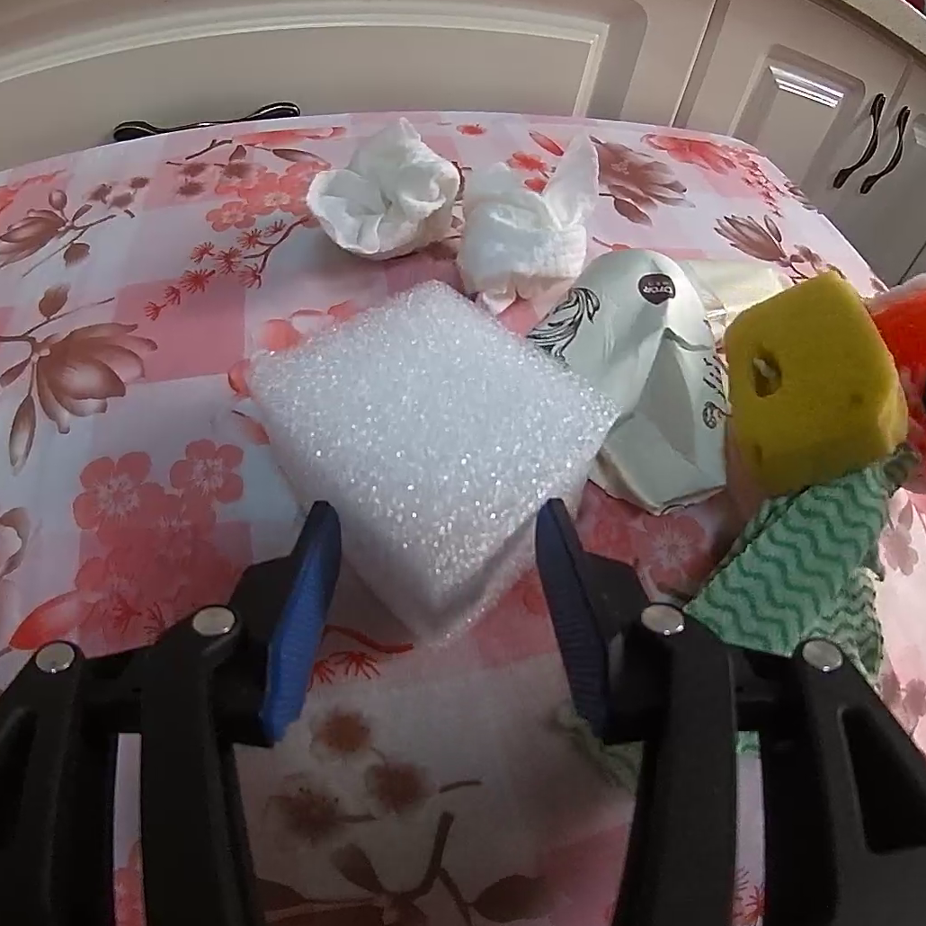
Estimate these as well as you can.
### I'm curious how wide the white foam block is.
a) 38 mm
b) 69 mm
b) 69 mm

